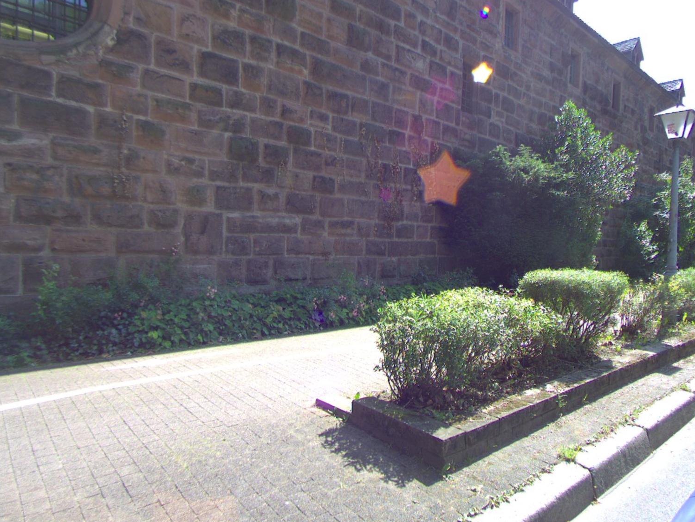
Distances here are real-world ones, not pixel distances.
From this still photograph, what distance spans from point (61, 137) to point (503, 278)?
11110 millimetres

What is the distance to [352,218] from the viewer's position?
947cm

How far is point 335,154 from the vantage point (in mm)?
9034

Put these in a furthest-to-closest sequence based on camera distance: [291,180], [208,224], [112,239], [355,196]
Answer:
[355,196] → [291,180] → [208,224] → [112,239]

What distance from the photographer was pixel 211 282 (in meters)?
6.39

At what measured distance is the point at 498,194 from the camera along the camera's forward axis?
10393 mm

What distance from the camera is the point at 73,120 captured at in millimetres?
6091

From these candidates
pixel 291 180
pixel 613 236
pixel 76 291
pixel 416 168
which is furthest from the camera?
pixel 613 236

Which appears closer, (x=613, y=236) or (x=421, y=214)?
(x=421, y=214)

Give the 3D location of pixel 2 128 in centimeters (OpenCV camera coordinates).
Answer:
(-422, -155, 562)

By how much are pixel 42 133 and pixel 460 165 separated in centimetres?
819

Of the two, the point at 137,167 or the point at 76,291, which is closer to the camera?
the point at 76,291

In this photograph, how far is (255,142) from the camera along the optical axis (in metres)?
7.77

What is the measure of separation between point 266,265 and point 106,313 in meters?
2.92

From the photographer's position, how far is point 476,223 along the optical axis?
35.9ft

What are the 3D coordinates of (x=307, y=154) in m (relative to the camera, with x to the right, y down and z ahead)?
(-0.74, -1.92, 8.60)

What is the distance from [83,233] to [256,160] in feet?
9.52

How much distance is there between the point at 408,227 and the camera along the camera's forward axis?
34.4 ft

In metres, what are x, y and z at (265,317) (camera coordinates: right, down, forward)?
(-1.18, 0.78, 6.68)

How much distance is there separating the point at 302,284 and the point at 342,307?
75cm

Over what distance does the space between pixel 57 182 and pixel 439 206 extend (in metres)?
7.95

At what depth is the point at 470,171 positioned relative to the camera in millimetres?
10457

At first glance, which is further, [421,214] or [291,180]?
[421,214]
